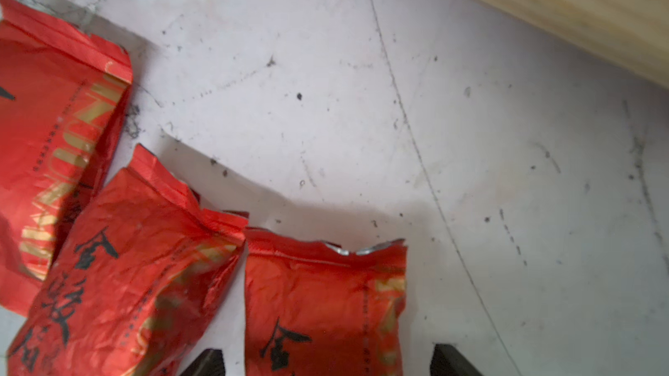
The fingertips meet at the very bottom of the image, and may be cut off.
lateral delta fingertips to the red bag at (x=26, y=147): Left 10.8cm.
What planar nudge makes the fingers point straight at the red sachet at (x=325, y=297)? Left 0.1cm, then up 2.4cm.
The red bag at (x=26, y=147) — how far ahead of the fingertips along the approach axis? 3.4cm.
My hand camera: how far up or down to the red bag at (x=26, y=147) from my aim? Up 6.0cm.
